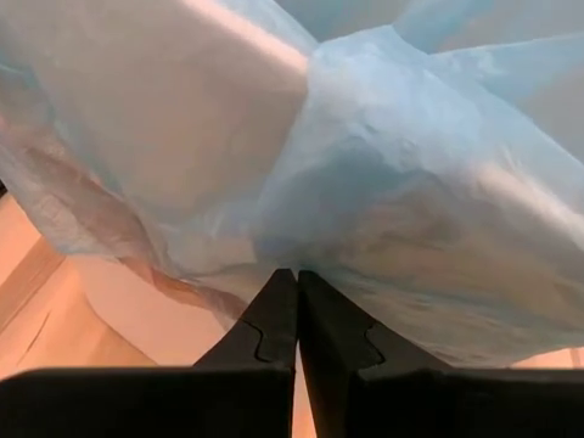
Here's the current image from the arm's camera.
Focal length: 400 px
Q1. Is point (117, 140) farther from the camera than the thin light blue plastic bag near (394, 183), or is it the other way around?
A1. point (117, 140)

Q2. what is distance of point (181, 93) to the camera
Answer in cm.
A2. 9.5

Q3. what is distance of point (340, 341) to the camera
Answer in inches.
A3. 2.7

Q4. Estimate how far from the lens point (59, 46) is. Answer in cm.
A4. 9.6

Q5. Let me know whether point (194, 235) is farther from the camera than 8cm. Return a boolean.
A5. true

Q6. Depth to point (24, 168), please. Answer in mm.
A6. 118

